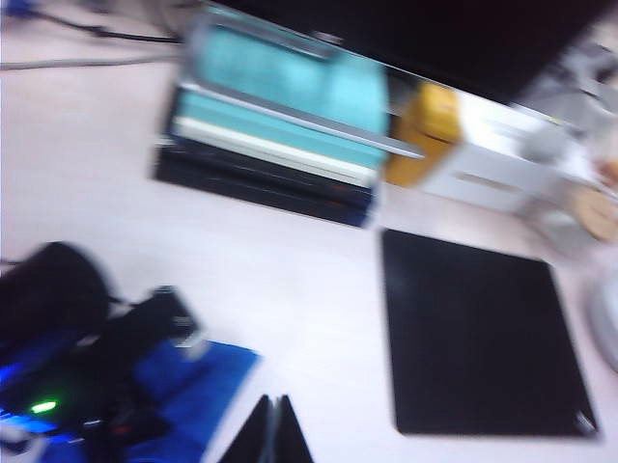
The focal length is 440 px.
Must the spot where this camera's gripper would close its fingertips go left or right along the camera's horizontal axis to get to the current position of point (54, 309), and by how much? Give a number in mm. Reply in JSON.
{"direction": "left", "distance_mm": 133}

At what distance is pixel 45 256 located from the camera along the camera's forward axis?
0.26 metres

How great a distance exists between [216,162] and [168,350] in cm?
22.5

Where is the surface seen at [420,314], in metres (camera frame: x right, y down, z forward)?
(0.141, 0.113, 0.586)

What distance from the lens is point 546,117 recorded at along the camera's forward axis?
2.300ft

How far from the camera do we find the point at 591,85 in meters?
0.73

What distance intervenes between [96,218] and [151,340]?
21.6 cm

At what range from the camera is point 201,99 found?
501 mm

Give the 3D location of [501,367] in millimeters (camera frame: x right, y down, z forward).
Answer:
(251, 185, 592)

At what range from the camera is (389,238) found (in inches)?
24.92

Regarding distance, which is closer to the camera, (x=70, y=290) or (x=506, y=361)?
(x=70, y=290)

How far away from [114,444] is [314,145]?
37.8cm

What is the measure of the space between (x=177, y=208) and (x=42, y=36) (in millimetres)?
307

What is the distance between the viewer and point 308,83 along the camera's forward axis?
58.1 cm

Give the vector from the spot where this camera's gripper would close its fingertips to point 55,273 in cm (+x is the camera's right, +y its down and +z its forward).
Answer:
(-14.2, -1.2, 16.1)

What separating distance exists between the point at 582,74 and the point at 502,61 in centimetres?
30.5

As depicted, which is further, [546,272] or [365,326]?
[546,272]

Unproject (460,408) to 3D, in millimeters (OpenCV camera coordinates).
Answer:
(177, 218, 538)

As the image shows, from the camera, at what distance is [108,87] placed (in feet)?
1.91

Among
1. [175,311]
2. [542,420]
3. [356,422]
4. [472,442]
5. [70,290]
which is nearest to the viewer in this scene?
[70,290]

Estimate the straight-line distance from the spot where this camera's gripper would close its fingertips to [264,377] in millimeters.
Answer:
395

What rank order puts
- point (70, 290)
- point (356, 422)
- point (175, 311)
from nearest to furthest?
point (70, 290) → point (175, 311) → point (356, 422)

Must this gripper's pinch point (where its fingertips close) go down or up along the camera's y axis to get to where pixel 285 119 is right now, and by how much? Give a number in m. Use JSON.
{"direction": "up", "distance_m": 0.171}

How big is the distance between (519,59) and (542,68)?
3.6 cm

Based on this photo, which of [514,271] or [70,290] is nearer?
[70,290]

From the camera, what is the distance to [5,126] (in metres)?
0.50

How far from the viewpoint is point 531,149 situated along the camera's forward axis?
0.65m
